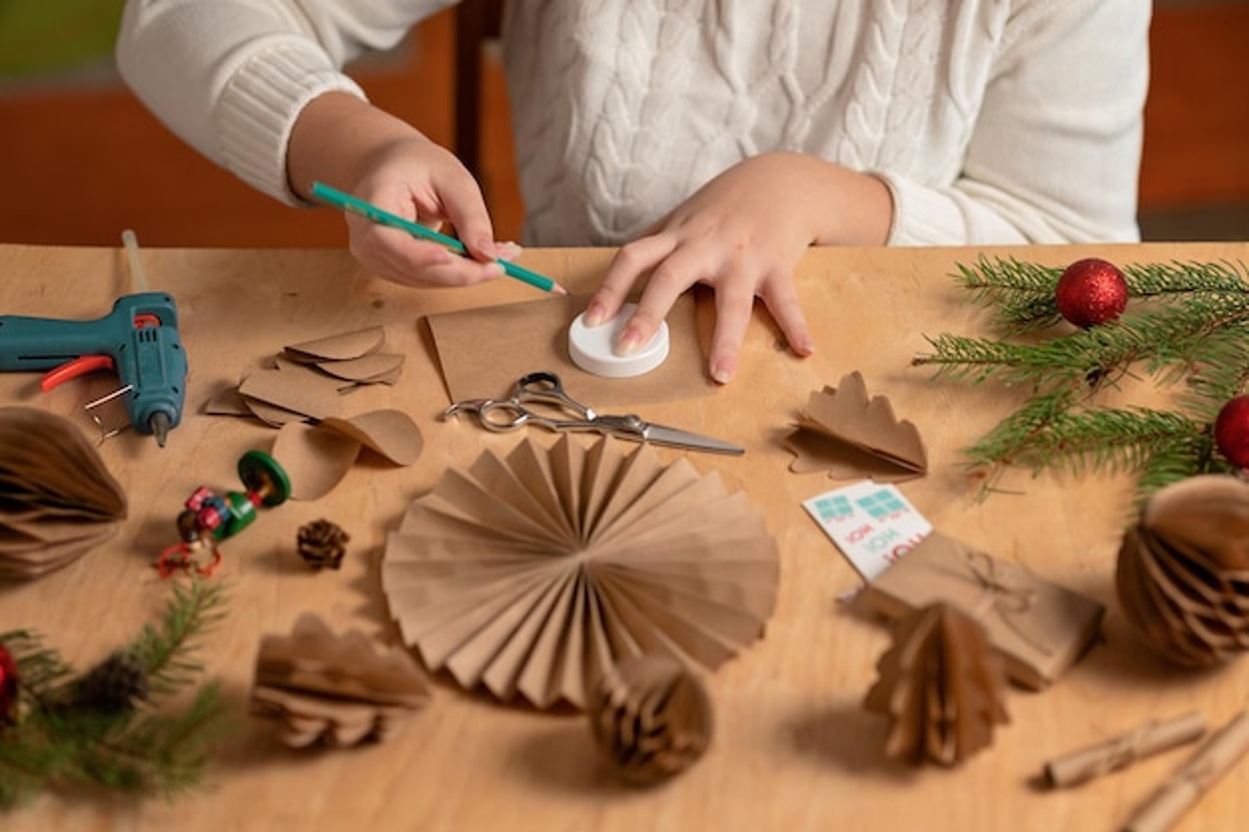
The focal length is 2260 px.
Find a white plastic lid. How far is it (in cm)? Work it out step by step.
Pixel: (603, 348)
Edge pixels: (569, 344), (667, 352)
Apparent size = sqrt((667 - 569)^2 + (352 - 344)^2) = 98 px
Real size: about 5.9 cm
Distance from the camera = focal length * real size / apparent size = 2260 * 5.9 / 98 = 136.1 cm
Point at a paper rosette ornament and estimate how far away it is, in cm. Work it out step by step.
Pixel: (577, 567)
Edge pixels: (382, 579), (777, 559)
Apparent size = sqrt((777 - 382)^2 + (579 - 559)^2) = 396 px
Real size: about 20.9 cm
Distance from the camera = focal length * real size / apparent size = 2260 * 20.9 / 396 = 119.3 cm
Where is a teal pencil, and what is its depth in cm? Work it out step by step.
Pixel: (423, 234)
Edge pixels: (312, 188), (567, 292)
Apparent size = sqrt((567 - 312)^2 + (292 - 188)^2) = 275 px
Real size: about 16.4 cm
Distance from the camera = focal length * real size / apparent size = 2260 * 16.4 / 275 = 134.8 cm
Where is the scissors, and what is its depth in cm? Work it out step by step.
Pixel: (575, 416)
Edge pixels: (447, 408), (743, 447)
Apparent size = sqrt((743 - 447)^2 + (447 - 408)^2) = 299 px
Real size: about 17.4 cm
Distance from the camera = focal length * real size / apparent size = 2260 * 17.4 / 299 = 131.5 cm
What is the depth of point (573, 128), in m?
1.668
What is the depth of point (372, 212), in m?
1.365
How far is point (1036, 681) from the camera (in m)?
1.150
